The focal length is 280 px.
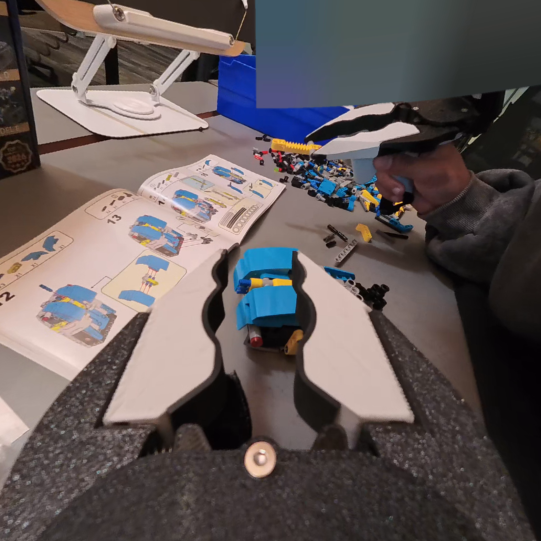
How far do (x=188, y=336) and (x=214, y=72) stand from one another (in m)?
1.05

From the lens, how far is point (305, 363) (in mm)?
75

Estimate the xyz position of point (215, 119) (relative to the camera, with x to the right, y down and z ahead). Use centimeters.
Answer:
(-11.4, -30.7, 57.9)

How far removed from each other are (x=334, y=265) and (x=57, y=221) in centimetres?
27.9

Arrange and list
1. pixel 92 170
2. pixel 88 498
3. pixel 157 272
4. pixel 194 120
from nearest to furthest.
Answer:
pixel 88 498 < pixel 157 272 < pixel 92 170 < pixel 194 120

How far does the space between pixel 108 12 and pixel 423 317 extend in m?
0.46

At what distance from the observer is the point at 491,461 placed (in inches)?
2.15

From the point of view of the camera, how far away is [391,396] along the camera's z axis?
0.07 metres

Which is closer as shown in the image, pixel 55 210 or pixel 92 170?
pixel 55 210

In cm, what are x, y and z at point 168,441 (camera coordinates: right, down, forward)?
(-2.4, 4.0, 6.3)

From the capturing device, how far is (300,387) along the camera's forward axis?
0.07 metres

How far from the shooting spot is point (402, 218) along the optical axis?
19.49 inches

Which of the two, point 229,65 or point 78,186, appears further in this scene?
point 229,65

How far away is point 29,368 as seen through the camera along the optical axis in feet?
0.51

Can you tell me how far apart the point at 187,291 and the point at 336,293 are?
5.5 cm

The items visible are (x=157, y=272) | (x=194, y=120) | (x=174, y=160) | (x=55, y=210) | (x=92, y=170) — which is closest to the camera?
(x=157, y=272)

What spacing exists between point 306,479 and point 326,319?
0.05 meters

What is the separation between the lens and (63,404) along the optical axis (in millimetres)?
62

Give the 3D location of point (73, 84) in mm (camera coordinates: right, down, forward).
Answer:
(-290, -272, 412)

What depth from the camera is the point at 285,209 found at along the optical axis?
1.276 ft

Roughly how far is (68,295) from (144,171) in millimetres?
215

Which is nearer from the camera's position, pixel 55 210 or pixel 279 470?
pixel 279 470

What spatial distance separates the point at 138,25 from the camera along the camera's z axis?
1.035 feet
